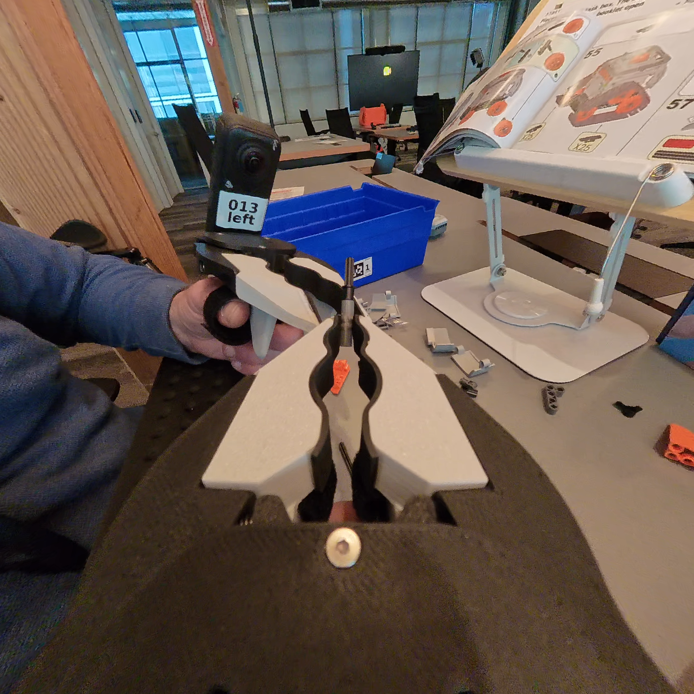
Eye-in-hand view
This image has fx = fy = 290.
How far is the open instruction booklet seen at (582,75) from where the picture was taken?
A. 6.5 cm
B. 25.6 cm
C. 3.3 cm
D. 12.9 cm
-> B
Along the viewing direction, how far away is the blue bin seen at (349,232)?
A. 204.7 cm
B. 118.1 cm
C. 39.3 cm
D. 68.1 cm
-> C
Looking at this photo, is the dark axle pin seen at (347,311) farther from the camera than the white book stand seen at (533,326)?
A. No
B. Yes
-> A
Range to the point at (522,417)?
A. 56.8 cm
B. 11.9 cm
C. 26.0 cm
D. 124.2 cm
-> C
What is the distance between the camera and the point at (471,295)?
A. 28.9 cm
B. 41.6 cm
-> B
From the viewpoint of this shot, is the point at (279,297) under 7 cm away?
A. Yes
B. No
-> B
